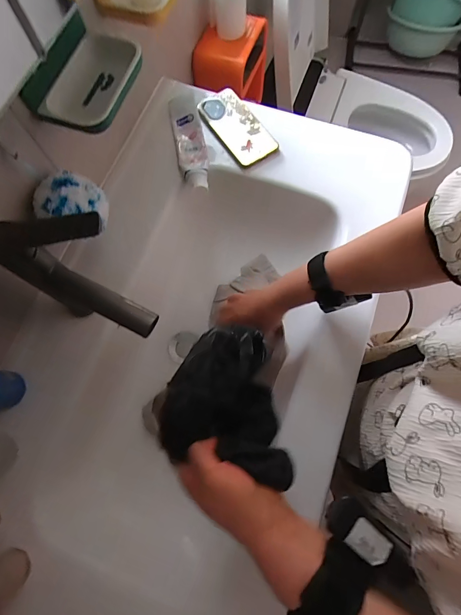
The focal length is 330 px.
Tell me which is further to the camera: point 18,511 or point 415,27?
point 415,27

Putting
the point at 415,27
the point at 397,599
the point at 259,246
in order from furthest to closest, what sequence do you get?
the point at 415,27 → the point at 259,246 → the point at 397,599

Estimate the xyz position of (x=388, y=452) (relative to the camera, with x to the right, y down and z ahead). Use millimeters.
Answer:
(129, 118, 273)

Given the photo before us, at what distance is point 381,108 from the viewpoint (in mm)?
1148

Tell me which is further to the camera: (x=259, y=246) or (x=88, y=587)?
(x=259, y=246)

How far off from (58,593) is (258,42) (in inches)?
41.34

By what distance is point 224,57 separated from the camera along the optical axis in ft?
2.353

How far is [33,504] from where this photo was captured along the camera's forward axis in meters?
0.451

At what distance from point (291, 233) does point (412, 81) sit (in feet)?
5.289

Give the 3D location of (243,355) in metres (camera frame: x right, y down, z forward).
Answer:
(0.014, 0.051, 0.355)

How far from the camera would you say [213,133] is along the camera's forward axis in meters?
0.584

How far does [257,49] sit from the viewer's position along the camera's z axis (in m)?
0.781

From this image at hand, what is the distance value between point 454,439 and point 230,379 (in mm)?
185

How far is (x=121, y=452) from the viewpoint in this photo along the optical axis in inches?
21.31

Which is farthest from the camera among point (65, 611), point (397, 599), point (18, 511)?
point (18, 511)

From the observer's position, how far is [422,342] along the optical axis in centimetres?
28.8

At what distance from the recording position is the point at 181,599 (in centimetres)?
41.0

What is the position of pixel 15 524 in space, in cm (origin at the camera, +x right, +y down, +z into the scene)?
(-27.4, 27.6, 42.5)

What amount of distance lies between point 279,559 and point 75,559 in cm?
29.9

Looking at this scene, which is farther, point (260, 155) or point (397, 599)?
point (260, 155)

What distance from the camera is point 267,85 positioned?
96.3 cm

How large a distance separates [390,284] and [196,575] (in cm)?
42.6

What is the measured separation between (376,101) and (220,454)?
4.196 feet
